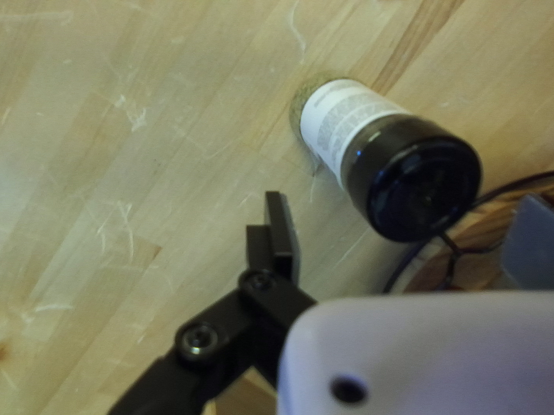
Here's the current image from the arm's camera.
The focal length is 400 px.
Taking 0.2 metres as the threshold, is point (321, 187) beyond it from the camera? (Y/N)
Y

